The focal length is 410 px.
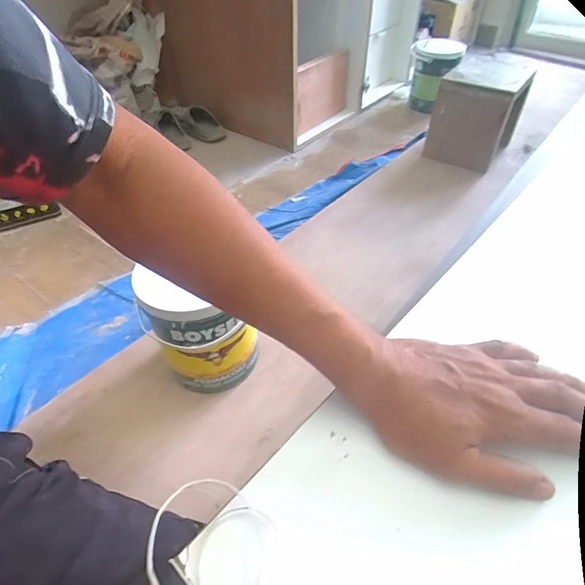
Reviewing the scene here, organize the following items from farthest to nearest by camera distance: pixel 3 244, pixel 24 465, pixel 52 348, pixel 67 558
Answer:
pixel 3 244 → pixel 52 348 → pixel 24 465 → pixel 67 558

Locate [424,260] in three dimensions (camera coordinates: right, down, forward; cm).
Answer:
(29.9, -7.3, 92.5)

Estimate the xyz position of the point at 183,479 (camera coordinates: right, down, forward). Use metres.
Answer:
(-0.161, 0.276, 0.602)

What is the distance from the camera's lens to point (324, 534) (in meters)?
0.24

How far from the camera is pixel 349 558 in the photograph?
9.21 inches

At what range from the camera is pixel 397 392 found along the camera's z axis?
0.26 m

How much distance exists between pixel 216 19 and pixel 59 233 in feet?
2.45

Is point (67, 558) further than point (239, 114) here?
No

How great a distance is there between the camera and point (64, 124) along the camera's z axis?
209 mm

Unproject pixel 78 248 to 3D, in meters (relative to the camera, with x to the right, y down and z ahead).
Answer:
(-0.560, -0.116, 1.066)

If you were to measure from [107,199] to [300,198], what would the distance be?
946mm

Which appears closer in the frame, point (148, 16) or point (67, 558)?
point (67, 558)

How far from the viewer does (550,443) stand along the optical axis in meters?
0.26

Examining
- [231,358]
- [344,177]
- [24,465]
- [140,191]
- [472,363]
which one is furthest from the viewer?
[344,177]

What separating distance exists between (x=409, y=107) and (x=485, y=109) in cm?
55.9

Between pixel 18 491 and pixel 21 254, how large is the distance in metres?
0.84

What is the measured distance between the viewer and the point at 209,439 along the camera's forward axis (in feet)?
2.12

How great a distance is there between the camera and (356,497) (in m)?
0.26

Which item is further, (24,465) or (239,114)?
(239,114)

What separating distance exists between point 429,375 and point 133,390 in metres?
0.57

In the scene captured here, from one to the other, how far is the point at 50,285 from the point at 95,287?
111 millimetres

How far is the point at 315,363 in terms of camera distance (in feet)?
0.92

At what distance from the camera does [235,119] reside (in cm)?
137.4
